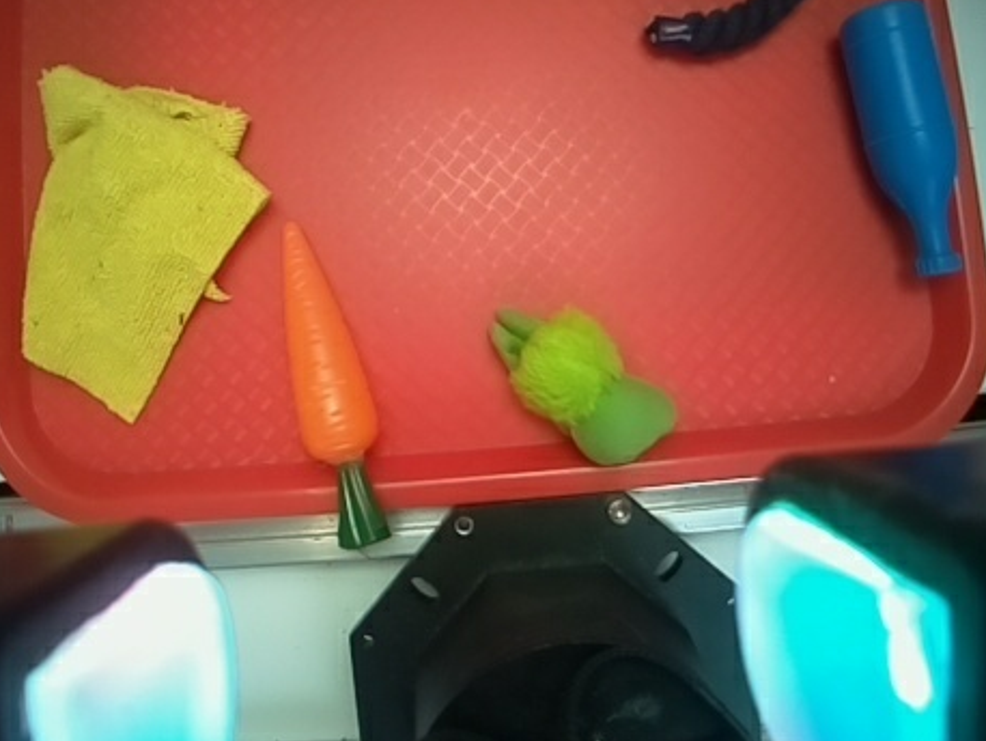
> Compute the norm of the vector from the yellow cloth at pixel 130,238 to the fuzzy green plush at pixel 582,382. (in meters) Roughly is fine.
0.18 meters.
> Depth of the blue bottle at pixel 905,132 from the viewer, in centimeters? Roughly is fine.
28 centimeters.
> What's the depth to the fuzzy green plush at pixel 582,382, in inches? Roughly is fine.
10 inches.
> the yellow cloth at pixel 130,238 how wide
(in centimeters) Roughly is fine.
8 centimeters.
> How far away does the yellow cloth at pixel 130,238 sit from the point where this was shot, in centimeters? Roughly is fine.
27 centimeters.
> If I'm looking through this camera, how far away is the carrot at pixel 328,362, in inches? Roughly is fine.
10 inches.
